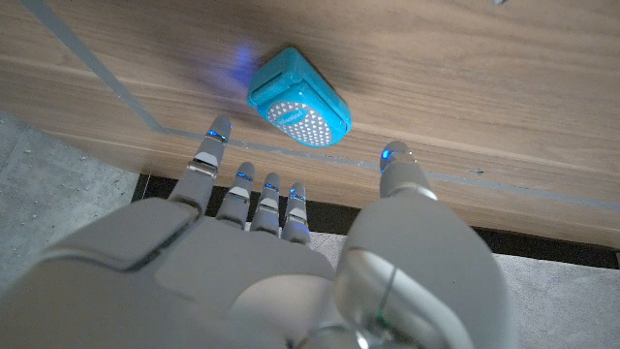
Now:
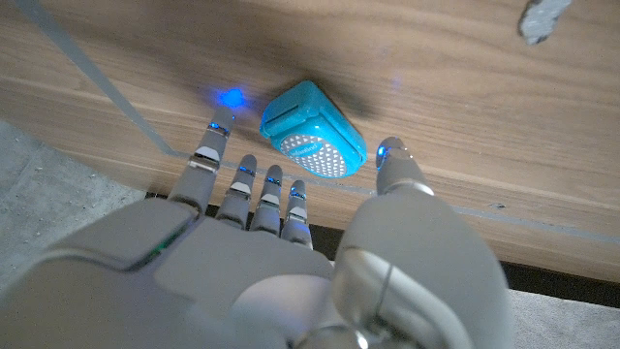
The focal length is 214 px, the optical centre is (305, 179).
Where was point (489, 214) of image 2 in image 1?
[470, 180]
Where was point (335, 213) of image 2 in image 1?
[327, 187]
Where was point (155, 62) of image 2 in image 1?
[138, 32]
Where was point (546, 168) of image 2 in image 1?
[519, 130]
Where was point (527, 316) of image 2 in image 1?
[505, 276]
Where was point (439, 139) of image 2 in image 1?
[419, 104]
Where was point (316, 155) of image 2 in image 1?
[302, 123]
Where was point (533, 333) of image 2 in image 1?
[509, 290]
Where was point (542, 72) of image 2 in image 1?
[508, 32]
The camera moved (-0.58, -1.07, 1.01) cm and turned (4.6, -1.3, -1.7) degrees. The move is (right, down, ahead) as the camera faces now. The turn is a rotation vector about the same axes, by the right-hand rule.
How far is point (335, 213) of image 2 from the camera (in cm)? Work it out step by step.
Match in image 1: (327, 187)
Lens distortion: small
Corrected for the turn = (327, 187) rotated by (-4.6, 1.3, 1.7) degrees = (332, 205)
Shift in y = 205 - 213 = -8 px, too small to triangulate
Estimated depth: about 40.3 cm
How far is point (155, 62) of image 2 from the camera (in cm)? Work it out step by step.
Match in image 1: (138, 32)
Lens distortion: small, but non-square pixels can throw off triangulation
Estimated depth: about 15.2 cm
